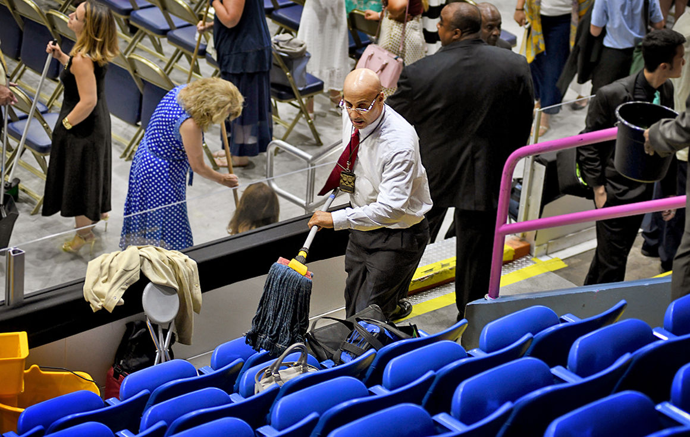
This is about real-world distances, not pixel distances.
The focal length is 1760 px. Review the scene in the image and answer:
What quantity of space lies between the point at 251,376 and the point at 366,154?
1.16m

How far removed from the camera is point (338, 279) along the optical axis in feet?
32.6

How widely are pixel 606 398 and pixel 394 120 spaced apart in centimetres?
262

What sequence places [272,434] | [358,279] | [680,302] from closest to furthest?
[272,434], [680,302], [358,279]

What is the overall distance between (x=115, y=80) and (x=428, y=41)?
110 inches

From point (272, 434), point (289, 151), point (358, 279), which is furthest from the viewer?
point (289, 151)

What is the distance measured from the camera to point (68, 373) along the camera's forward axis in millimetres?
7793

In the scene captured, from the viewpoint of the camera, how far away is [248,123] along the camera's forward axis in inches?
528

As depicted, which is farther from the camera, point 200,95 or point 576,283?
point 576,283

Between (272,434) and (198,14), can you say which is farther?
(198,14)

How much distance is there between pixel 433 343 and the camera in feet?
22.5

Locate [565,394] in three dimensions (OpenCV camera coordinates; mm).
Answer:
(684, 546, 5469)

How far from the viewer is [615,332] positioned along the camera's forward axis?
6410 mm

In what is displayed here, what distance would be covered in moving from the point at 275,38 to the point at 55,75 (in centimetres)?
199

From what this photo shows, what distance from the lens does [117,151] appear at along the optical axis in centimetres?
1423

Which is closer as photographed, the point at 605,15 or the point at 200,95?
the point at 200,95

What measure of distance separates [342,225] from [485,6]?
12.9 ft

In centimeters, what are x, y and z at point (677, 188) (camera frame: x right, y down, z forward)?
(203, -18, 1077)

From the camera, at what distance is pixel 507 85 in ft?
28.9

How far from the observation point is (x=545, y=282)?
35.7 feet

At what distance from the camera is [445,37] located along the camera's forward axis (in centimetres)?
887

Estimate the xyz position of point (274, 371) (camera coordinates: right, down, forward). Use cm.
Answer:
(-27, 58, 672)

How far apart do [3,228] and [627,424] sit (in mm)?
6132
